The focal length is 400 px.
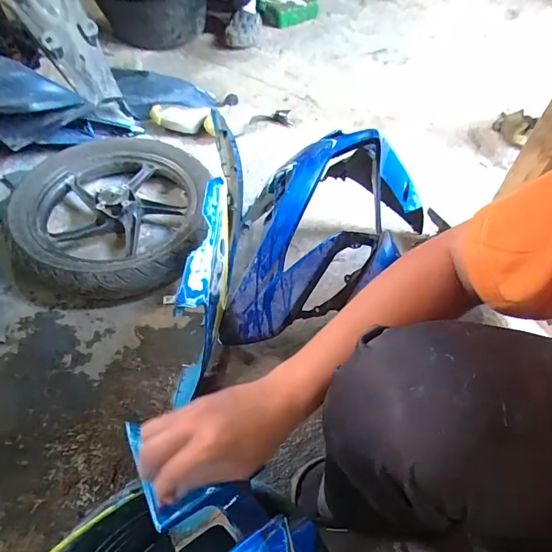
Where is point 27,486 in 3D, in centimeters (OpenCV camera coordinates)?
(-41.9, 36.2, 67.5)

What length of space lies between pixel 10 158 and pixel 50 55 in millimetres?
304

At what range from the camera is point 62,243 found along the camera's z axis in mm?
997

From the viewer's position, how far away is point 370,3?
181.8 cm

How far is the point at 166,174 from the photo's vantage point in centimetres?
115.0

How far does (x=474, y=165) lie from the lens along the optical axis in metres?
1.196

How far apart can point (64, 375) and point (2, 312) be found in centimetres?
23.0

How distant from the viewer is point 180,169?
113.4cm

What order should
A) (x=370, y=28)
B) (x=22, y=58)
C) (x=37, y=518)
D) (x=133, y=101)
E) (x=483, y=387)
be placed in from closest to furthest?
(x=483, y=387)
(x=37, y=518)
(x=133, y=101)
(x=22, y=58)
(x=370, y=28)

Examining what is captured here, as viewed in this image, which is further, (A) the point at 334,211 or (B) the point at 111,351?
(A) the point at 334,211

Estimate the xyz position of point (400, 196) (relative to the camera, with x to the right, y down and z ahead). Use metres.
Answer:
(0.289, -0.173, 0.908)

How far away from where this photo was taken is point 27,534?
0.623 m

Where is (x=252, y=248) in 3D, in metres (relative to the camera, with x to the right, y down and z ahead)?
(-0.056, -0.063, 1.080)

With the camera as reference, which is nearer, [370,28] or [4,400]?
[4,400]

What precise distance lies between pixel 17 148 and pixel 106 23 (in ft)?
2.694

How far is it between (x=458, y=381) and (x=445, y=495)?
3.03 inches

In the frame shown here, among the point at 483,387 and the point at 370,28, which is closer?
the point at 483,387

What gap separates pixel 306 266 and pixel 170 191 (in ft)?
2.059

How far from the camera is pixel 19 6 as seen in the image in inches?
46.78

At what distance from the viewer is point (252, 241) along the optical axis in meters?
1.079

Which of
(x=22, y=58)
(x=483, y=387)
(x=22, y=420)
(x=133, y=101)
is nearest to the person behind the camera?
(x=483, y=387)

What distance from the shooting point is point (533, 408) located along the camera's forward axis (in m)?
0.231

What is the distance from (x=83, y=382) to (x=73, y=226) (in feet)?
1.431
